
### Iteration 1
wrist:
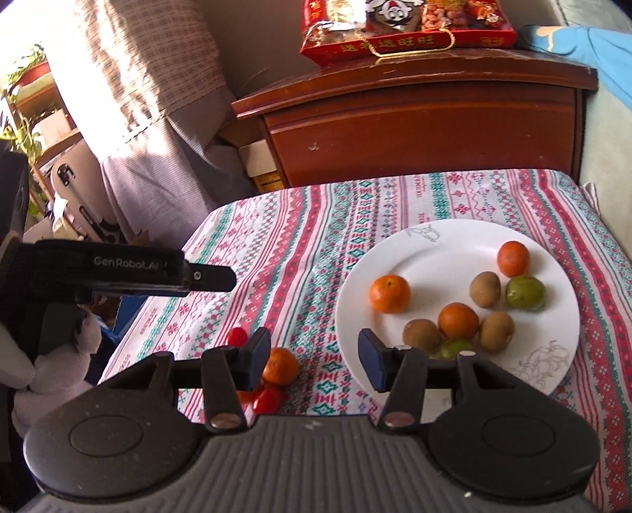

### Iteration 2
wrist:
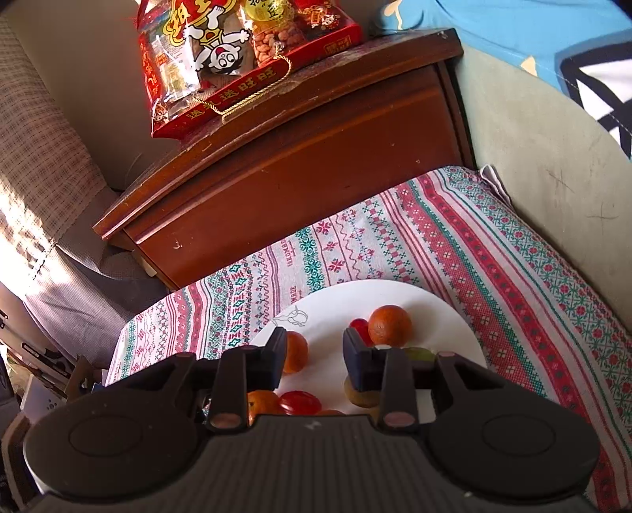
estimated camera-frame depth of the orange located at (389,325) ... 0.189 metres
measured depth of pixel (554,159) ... 0.149 metres
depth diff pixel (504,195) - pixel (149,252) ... -0.112 metres
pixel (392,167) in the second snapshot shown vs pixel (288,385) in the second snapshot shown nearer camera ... pixel (288,385) in the second snapshot shown
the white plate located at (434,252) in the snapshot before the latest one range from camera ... 0.261 metres
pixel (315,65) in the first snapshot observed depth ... 0.647 metres
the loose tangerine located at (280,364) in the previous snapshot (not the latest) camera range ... 0.206 metres
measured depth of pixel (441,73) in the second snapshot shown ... 0.233 metres
